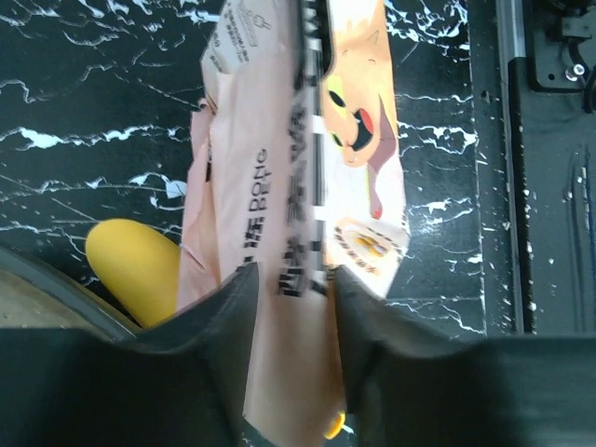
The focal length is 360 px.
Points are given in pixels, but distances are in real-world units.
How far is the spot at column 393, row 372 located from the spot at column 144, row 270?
approximately 22.1 cm
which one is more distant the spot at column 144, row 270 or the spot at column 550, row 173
the spot at column 550, row 173
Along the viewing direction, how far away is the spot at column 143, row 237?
approximately 26.6 cm
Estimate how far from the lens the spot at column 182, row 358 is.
approximately 6.0 cm
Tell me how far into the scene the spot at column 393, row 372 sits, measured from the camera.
approximately 6.5 cm
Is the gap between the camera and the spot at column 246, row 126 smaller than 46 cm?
yes
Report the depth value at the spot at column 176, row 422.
approximately 6.3 cm
